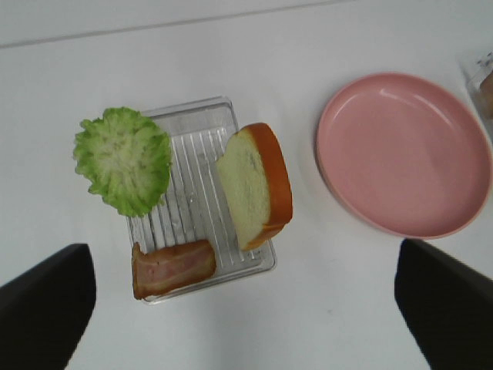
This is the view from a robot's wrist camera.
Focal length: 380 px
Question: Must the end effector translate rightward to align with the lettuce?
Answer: no

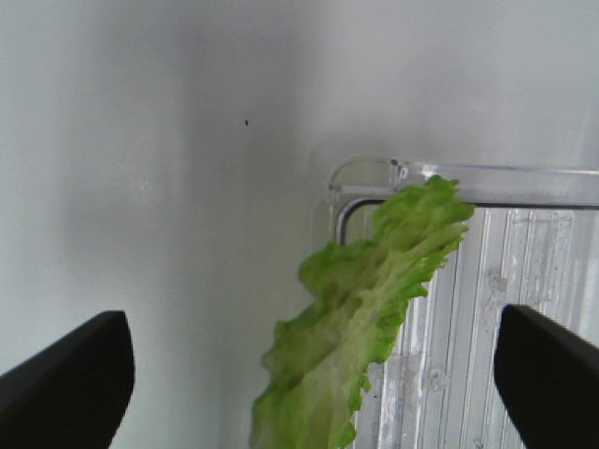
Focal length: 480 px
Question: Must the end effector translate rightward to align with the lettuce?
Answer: yes

